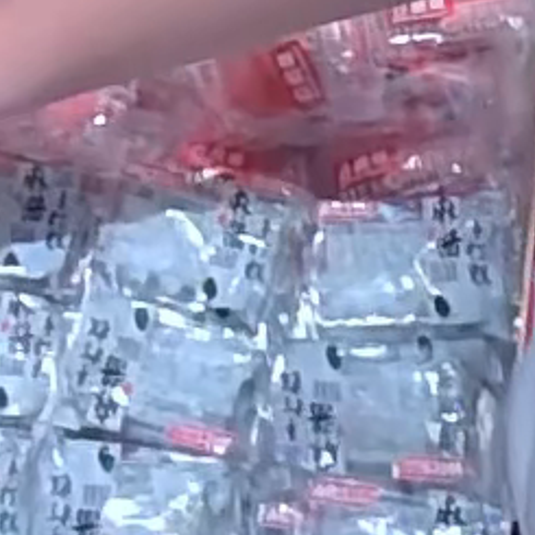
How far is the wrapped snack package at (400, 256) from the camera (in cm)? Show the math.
Opposite edges: (308, 265), (517, 265)
True size ≈ 9.9 cm
Size in the image = 517 − 308 = 209 px
Focal length ≈ 1230 px
Depth = focal length × true size ÷ size in the image = 1230 × 9.9 ÷ 209 = 58.3 cm
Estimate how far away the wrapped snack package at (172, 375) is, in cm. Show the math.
Opposite edges: (64, 354), (257, 393)
True size ≈ 9.2 cm
Size in the image = √((257 − 64)² + (393 − 354)²) = 197 px
Depth = focal length × true size ÷ size in the image = 1230 × 9.2 ÷ 197 = 57.4 cm
